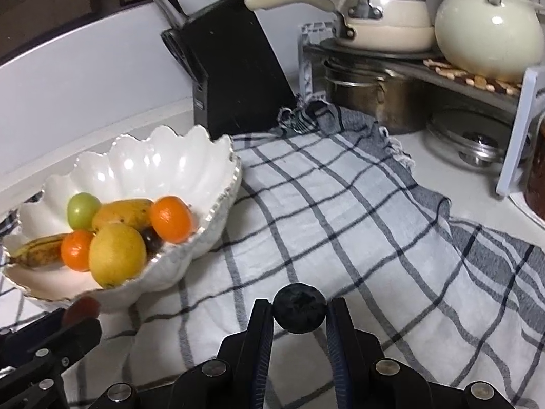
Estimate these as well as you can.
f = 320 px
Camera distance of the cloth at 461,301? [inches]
9.3 inches
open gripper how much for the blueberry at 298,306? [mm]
20 millimeters
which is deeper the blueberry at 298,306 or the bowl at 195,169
the bowl
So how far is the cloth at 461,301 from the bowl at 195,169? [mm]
325 millimeters
